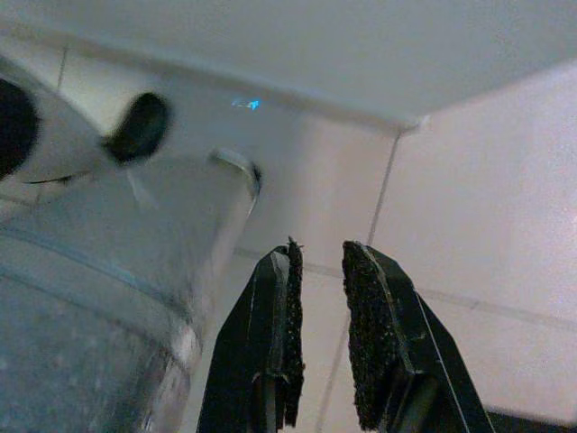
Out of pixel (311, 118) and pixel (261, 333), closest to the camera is pixel (261, 333).
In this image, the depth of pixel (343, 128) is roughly 24.7 inches.
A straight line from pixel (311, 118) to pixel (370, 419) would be 22.4 inches long.
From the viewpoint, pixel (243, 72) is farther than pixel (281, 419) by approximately 18.5 inches.
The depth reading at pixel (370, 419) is 3.1 inches.
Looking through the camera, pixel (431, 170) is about 25.5 inches away.
